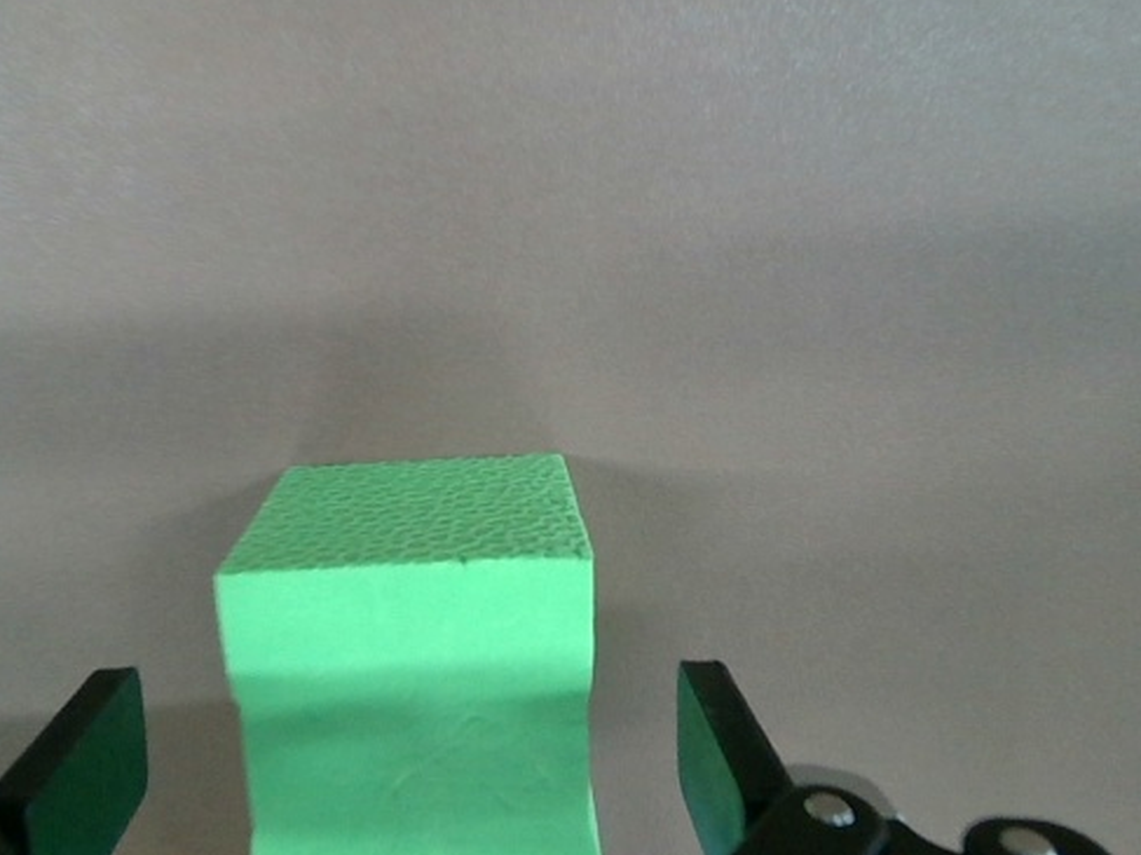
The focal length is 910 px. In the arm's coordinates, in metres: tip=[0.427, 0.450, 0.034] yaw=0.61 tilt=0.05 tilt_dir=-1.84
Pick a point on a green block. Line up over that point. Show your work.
Green block: at (413, 664)
Spot straight below the gripper: (412, 680)
Offset right in the image ≈ 0.003 m
Offset up in the image ≈ 0.018 m
Image right, in the arm's axes = (cos(yaw), sin(yaw)) = (cos(0.61), sin(0.61)) = (0.820, 0.573)
Image up, in the arm's axes = (-sin(yaw), cos(yaw)) = (-0.573, 0.820)
Move = offset right · image right + offset up · image up = 0.003 · (0.820, 0.573) + 0.018 · (-0.573, 0.820) = (-0.008, 0.016) m
Goal = tip + move = (0.427, 0.450) + (-0.008, 0.016) = (0.419, 0.466) m
Length of the move = √((-0.008)² + 0.016²) = 0.018 m
Lined up before the move (within 0.02 m)? 0.018 < 0.02, so yes
